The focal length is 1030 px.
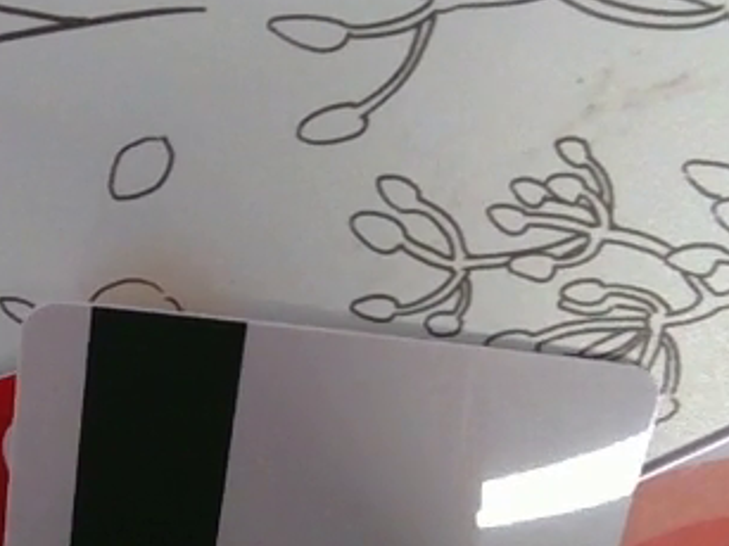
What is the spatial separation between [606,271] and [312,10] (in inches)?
1.26

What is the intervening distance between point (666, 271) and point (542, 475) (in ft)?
0.065

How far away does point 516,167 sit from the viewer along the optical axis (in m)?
0.085

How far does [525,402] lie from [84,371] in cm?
3.8

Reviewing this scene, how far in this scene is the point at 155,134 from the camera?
0.268 ft

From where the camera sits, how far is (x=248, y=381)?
0.087 m

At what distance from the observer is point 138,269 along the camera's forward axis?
8.5 centimetres

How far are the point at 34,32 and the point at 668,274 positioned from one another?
0.055 meters

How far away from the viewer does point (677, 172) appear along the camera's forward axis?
0.087 metres

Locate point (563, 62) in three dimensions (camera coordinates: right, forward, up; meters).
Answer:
(0.015, 0.083, 0.016)

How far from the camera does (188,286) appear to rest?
0.281 feet

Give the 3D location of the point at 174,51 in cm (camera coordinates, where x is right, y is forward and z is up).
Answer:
(-1.5, 8.0, 1.7)

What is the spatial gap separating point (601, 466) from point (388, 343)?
2.2cm

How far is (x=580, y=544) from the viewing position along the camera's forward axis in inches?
3.69

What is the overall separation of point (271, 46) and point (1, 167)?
2.4cm

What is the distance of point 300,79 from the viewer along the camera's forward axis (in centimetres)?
8.2

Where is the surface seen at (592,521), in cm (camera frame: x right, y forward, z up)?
(2.0, 9.3, -2.2)

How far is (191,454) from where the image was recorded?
3.46 inches
